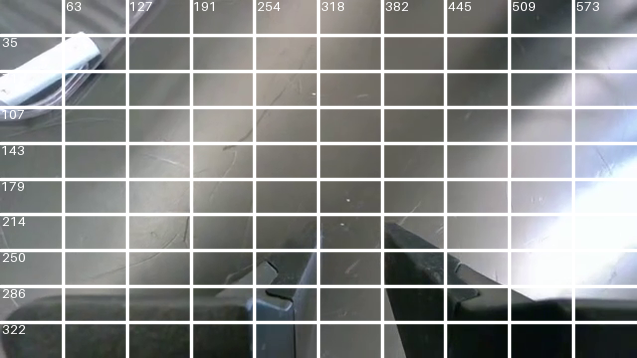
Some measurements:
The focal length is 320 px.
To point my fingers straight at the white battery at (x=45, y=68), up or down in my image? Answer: up
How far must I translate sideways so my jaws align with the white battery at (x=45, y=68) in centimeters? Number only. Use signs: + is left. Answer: 12.7
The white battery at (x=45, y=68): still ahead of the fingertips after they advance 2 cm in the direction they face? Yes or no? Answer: yes
